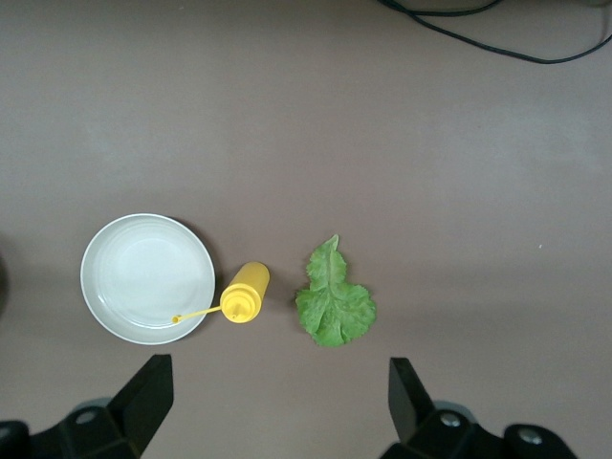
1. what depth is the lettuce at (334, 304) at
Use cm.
56.0
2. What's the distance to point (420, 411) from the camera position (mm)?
113
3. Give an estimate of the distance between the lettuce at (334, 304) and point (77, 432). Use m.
0.475
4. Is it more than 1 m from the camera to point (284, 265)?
no
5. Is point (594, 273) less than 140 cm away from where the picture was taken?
yes
